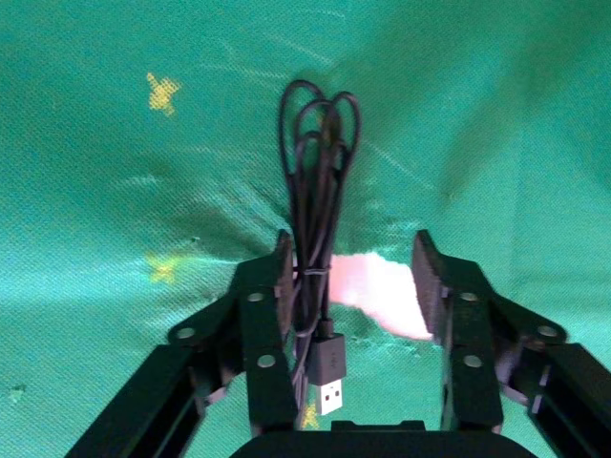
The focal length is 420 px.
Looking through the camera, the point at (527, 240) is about 197 mm away.
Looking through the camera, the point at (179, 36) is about 168 mm away.
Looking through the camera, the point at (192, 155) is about 172 mm away.
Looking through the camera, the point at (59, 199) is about 166 mm away.
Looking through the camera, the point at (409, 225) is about 187 mm away.
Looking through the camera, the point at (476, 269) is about 131 mm away.
